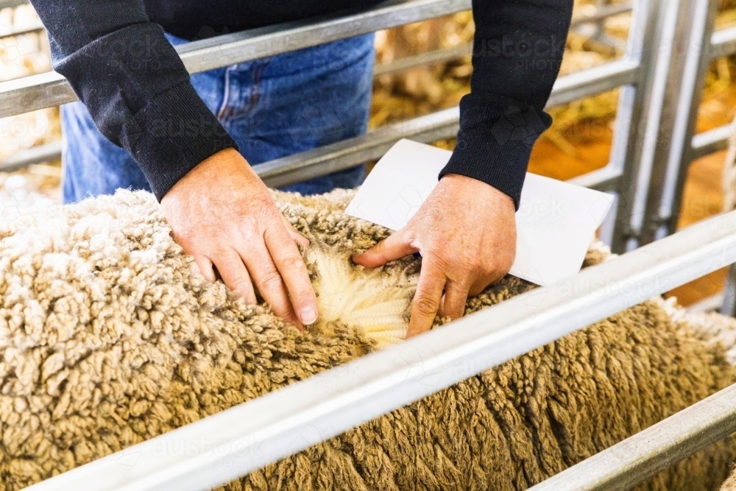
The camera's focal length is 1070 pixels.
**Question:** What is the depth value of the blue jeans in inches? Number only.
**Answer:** 52.0

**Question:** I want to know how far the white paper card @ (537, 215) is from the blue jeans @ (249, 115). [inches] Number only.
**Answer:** 16.2

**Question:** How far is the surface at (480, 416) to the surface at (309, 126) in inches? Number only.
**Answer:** 21.2

